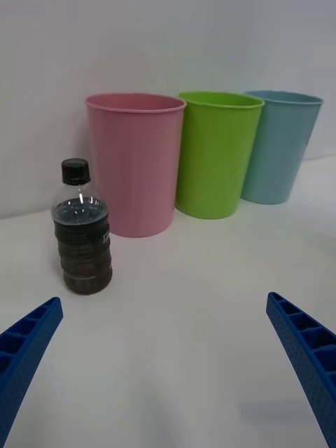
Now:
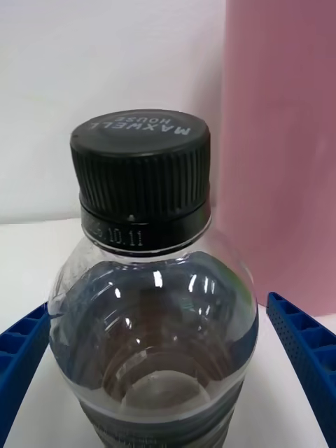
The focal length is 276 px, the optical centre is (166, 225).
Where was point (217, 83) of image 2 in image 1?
[88, 134]
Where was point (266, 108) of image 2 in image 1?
[108, 151]
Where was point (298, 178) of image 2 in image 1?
[124, 174]
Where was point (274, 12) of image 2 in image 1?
[104, 122]
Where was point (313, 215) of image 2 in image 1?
[133, 188]
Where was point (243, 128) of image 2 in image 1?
[102, 158]
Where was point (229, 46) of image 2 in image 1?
[91, 128]
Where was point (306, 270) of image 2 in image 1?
[138, 212]
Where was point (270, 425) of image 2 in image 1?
[130, 268]
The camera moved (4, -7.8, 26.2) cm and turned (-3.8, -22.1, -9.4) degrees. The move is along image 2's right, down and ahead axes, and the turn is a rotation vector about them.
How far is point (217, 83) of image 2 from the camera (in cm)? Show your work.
Same point in image 1: (88, 134)
Lens distortion: small
Corrected for the turn = (88, 134) rotated by (3.8, 22.1, 9.4) degrees = (213, 113)
Disparity in y = 113 - 83 = 30 px
Pixels from centre = 113 - 225 = -112 px
Depth = (focal length * move down - pixels from centre * move ahead) / disparity = (276 * (-7.8) - (-112) * 26.2) / 30 = (-2152.8 - (-2934.4)) / 30 = 781.6 / 30 = 26.1 cm
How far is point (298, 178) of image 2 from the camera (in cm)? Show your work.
Same point in image 1: (124, 174)
Lens distortion: small
Corrected for the turn = (124, 174) rotated by (3.8, 22.1, 9.4) degrees = (243, 156)
Disparity in x = 243 - 298 = -55 px
Pixels from centre = 243 - 166 = 77 px
Depth = (focal length * move right - pixels from centre * move ahead) / disparity = (276 * 4 - 77 * 26.2) / (-55) = (1104 - 2017.4) / (-55) = -913.4 / (-55) = 16.6 cm
